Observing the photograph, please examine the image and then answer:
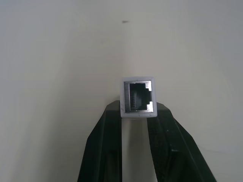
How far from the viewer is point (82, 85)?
113mm

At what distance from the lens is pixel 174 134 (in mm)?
65

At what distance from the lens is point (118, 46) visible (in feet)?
0.42

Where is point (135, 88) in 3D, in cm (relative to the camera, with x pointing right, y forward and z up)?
(0.7, 7.5, 0.2)

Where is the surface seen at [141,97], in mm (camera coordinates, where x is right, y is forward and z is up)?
(10, 74, -3)

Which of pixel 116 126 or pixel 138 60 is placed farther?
pixel 138 60

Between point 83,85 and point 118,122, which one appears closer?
point 118,122

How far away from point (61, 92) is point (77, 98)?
0.040 ft

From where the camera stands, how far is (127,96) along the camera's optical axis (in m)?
0.07

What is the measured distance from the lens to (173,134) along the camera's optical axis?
0.07 m

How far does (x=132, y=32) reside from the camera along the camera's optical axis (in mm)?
133

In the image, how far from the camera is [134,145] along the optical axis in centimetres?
9.3

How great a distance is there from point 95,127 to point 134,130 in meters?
0.04

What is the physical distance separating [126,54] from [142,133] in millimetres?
65

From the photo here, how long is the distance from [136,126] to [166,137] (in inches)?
1.41

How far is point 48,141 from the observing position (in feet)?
0.32

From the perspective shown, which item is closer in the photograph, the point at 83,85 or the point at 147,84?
the point at 147,84
